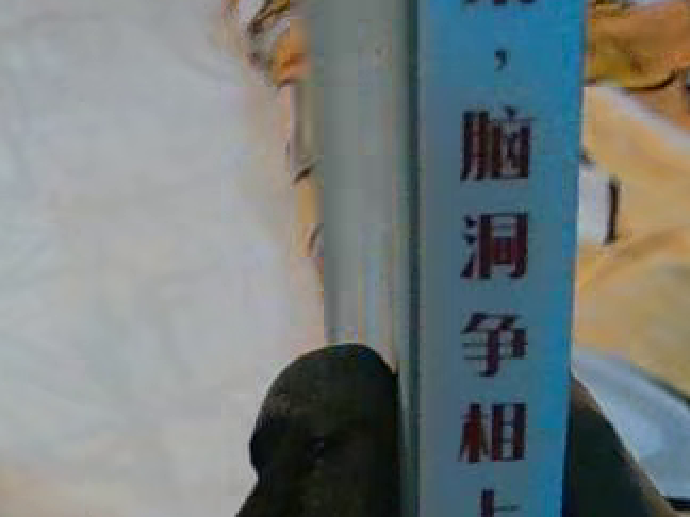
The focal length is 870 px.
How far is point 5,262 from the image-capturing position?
46.0cm

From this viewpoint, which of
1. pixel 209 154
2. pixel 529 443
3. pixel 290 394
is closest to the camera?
pixel 529 443

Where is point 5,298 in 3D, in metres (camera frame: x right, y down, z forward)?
(-0.165, 0.021, 0.430)

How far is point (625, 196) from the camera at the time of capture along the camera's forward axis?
1.436 feet

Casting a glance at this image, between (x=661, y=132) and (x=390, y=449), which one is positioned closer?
(x=390, y=449)

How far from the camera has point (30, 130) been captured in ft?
1.998

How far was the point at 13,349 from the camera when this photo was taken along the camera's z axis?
0.393 metres

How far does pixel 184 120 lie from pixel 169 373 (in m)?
0.284

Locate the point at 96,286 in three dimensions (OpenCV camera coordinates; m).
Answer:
(-0.122, 0.015, 0.437)

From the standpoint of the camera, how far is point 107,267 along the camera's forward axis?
0.452m

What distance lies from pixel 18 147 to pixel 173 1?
0.336 meters

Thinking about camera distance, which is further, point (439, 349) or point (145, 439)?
point (145, 439)

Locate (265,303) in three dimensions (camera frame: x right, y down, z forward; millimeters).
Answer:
(-38, 23, 420)

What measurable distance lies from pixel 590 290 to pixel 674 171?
12.9cm

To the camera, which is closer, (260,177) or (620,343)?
(620,343)

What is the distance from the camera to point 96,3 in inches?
34.06

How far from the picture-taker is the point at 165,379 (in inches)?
14.61

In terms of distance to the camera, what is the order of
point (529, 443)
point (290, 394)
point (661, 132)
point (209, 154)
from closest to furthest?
point (529, 443) → point (290, 394) → point (661, 132) → point (209, 154)

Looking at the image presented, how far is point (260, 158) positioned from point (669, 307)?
300 mm

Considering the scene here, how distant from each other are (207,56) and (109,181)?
22.9cm

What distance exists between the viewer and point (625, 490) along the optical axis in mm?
69

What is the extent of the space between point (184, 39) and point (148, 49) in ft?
0.119

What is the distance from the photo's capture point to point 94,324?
1.337 ft
